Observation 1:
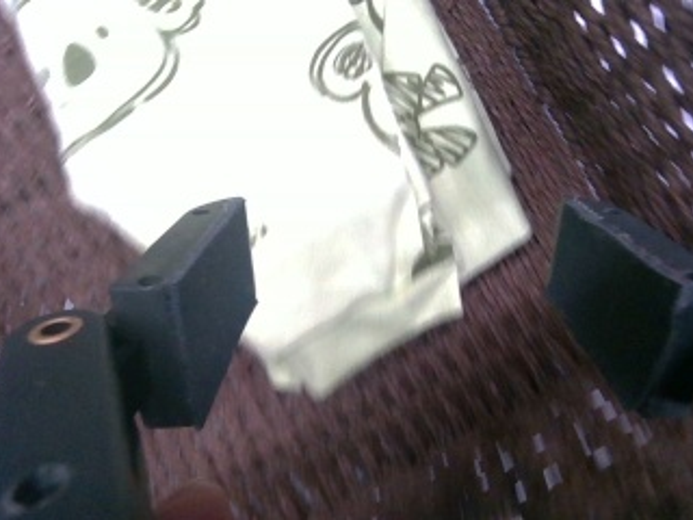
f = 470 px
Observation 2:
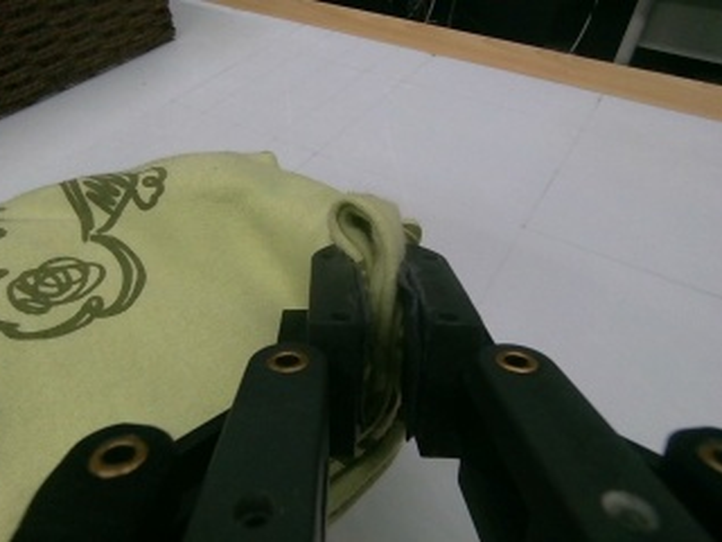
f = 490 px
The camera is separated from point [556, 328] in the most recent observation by 19.6 cm.
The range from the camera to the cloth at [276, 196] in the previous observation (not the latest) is 17.4 cm.
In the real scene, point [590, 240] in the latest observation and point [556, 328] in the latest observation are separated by 5.7 cm, point to point.
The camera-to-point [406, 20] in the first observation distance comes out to 17.6 cm.
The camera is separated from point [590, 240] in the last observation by 23.0 cm.
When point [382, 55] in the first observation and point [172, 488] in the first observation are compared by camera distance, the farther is point [172, 488] in the first observation.
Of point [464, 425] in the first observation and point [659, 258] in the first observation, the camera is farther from point [464, 425] in the first observation.
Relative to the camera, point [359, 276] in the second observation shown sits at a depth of 9.7 cm.
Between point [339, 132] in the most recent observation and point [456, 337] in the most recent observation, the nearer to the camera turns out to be point [456, 337] in the most recent observation.
